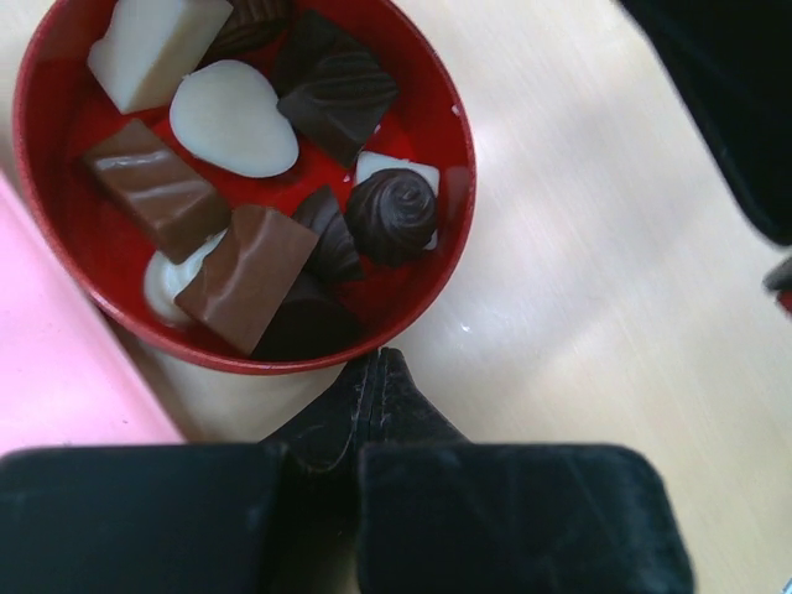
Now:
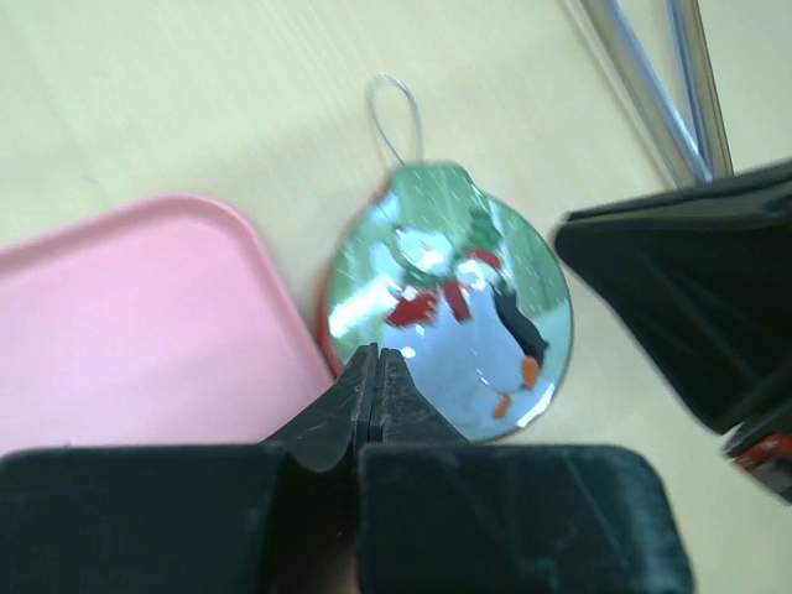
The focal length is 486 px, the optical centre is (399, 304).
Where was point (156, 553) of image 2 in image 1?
on the gripper
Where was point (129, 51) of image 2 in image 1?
out of view
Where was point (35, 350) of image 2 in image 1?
out of view
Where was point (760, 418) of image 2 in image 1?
moved
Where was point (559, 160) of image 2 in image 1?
out of view
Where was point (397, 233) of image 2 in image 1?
out of view
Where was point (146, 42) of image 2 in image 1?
out of view
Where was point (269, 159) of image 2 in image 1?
out of view
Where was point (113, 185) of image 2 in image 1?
out of view
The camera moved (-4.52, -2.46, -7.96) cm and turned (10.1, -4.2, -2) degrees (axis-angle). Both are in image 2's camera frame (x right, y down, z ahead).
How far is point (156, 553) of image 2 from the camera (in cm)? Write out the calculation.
In image 1: it moves with the camera, so can't triangulate
Depth: about 3.0 cm
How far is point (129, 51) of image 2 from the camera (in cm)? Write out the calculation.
In image 1: out of view, so can't triangulate
Depth: about 22.4 cm
